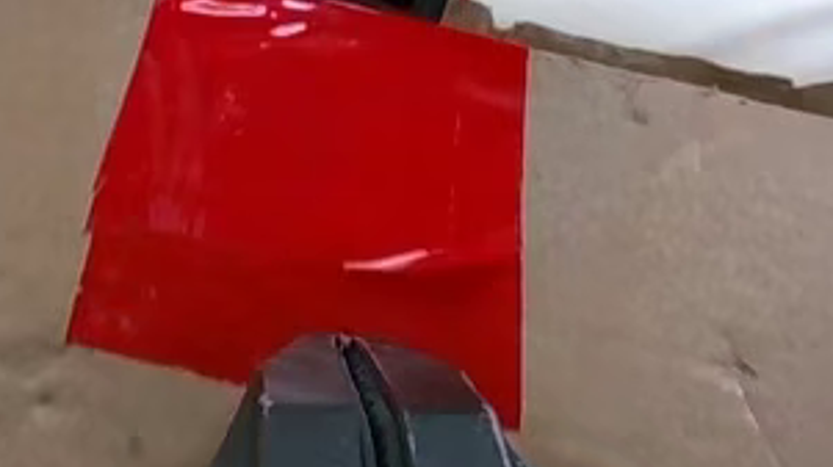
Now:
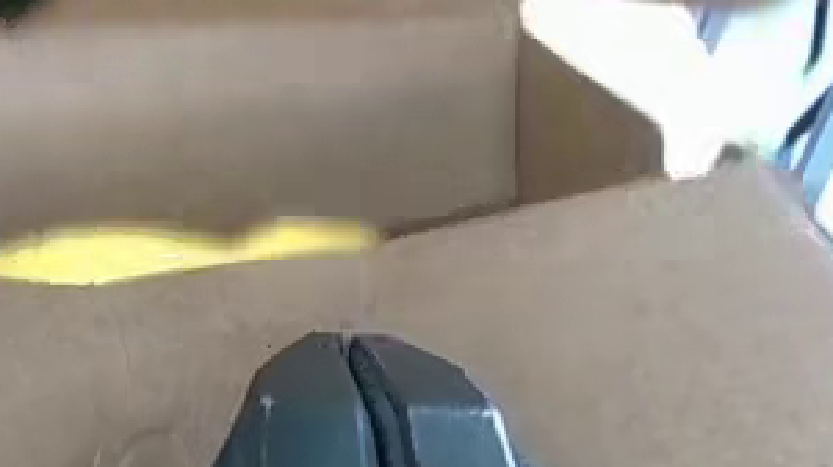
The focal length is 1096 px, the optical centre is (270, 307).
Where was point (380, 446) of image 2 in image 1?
on the gripper
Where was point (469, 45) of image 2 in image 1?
out of view
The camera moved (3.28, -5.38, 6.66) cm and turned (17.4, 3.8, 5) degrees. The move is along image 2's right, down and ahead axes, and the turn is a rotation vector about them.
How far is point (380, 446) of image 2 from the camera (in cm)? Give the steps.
Same point in image 1: it moves with the camera, so can't triangulate
Depth ≈ 7.3 cm
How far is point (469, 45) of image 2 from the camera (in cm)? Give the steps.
Same point in image 1: out of view, so can't triangulate
Depth ≈ 21.2 cm
